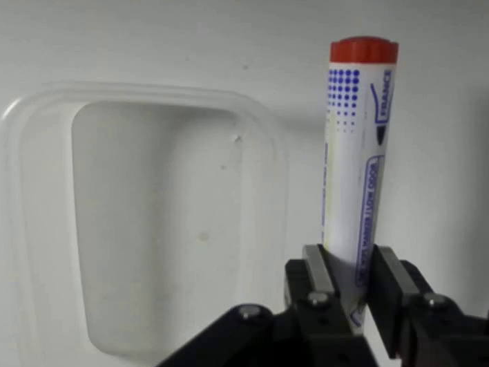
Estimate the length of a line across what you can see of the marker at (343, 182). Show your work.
True size ≈ 1.7 cm
Edges: (324, 180), (379, 186)
Apparent size = √((379 − 324)² + (186 − 180)²) = 55 px
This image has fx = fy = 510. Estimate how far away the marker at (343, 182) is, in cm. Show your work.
Depth = focal length × true size / apparent size = 510 × 1.7 / 55 = 15.8 cm
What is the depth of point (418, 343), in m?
0.12
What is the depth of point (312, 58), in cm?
23.9
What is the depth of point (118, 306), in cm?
27.4
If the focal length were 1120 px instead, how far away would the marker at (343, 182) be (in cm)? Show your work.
Depth = focal length × true size / apparent size = 1120 × 1.7 / 55 = 34.6 cm
